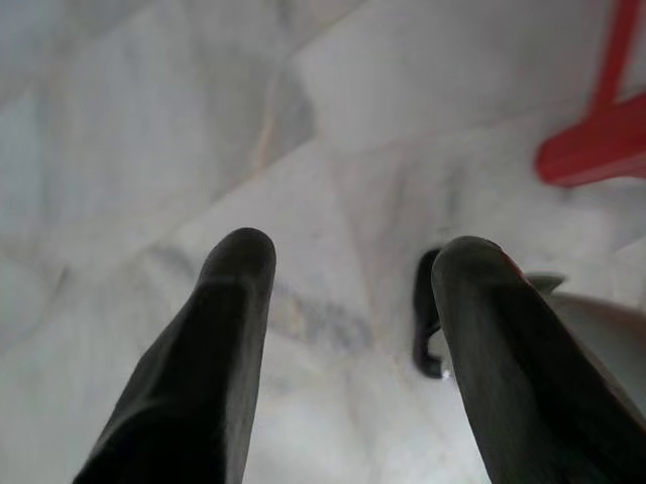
**What's the length of the vector from pixel x=506, y=258 to pixel x=328, y=388 (cm)?**
~61.0 cm

**Between pixel x=328, y=388 and pixel x=506, y=258, what's closest to the camera?**
That's pixel x=506, y=258.

**Estimate the distance between the camera and pixel x=263, y=287. (Unit: cm)**
9.1 cm from the camera.

**Tell me the distance from the viewpoint to pixel x=223, y=93. (Unit: cm)**
65.9 cm.

**Range to pixel x=305, y=363 (cm)?**
Close to 65.4 cm.

**What distance is pixel x=290, y=79 from the camera at (cm)?**
About 64.9 cm.

